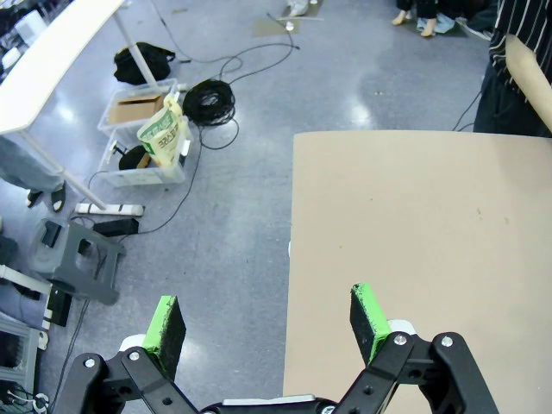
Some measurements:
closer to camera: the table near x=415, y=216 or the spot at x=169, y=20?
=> the table near x=415, y=216
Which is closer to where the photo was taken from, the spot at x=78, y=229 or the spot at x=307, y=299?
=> the spot at x=307, y=299
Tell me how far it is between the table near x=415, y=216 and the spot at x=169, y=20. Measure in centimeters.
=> about 321 centimeters
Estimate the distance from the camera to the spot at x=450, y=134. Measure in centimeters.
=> about 52 centimeters
